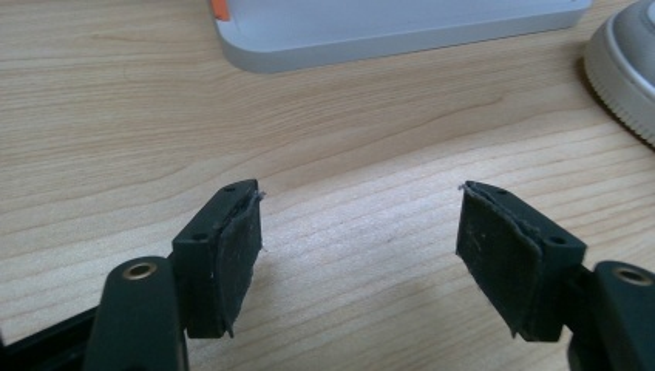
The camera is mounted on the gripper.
The grey shoe sole seen at (626, 70) to the spot at (444, 25), how far?
(A) 91 mm
(B) 51 mm
A
Is the spot at (153, 197) nearer to the point the photo was taken from than the grey shoe sole seen at (626, 70)?
(A) No
(B) Yes
B
Is the spot at (470, 102) further back in the scene than the spot at (411, 323)?
(A) Yes
(B) No
A
